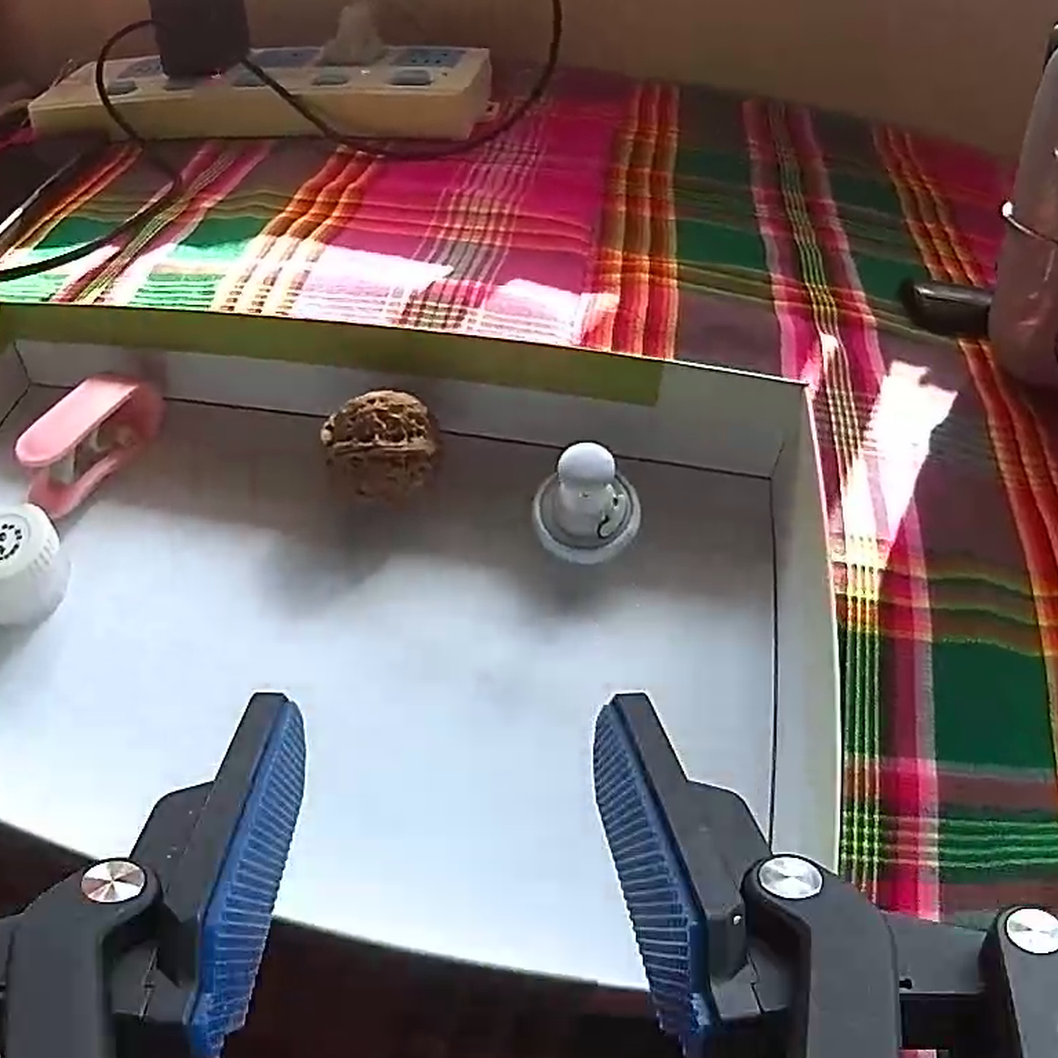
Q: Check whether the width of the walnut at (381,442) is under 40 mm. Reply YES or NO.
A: YES
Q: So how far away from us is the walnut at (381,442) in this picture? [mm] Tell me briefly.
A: 201 mm.
